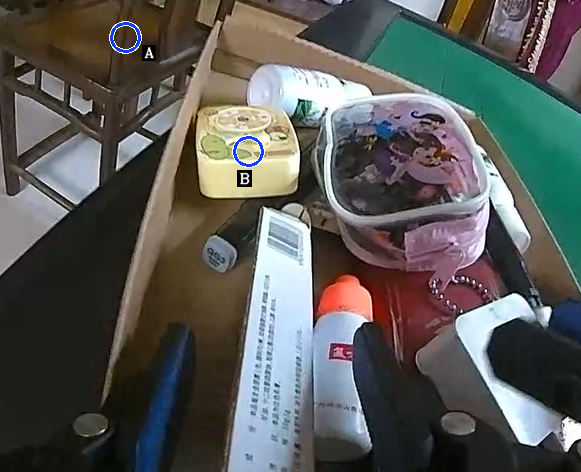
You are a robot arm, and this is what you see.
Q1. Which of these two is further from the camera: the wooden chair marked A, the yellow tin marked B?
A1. the wooden chair

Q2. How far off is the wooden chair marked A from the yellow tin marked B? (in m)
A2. 0.675 meters

